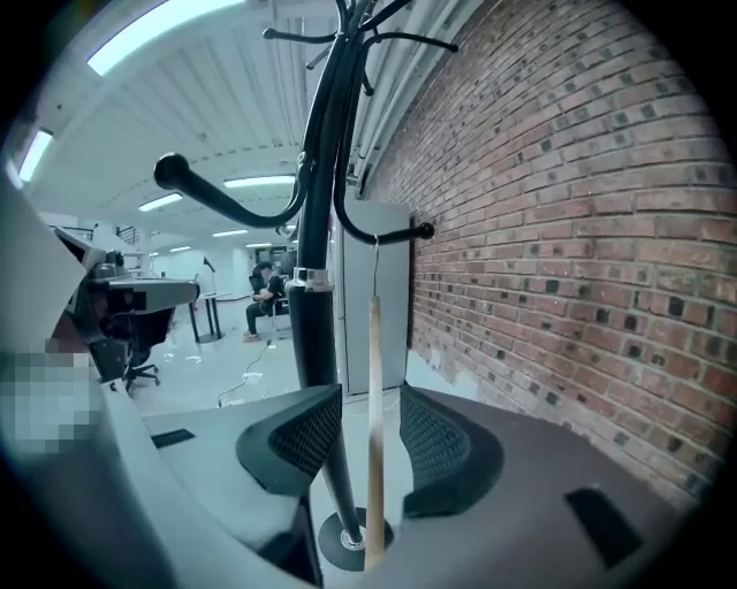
Question: From where this photo was taken, how far away is the spot at pixel (339, 169)?
1) 16.0 cm
2) 8.8 cm
3) 4.9 cm
4) 29.2 cm
Answer: 1) 16.0 cm

Question: Is the spot at pixel (381, 143) in excess of 300 cm from the lens?
1) Yes
2) No
Answer: 2) No

Question: Taking the spot at pixel (461, 146) as the closer one, how much farther is the spot at pixel (434, 290)?
1) 128.5 cm
2) 71.8 cm
3) 40.1 cm
Answer: 3) 40.1 cm

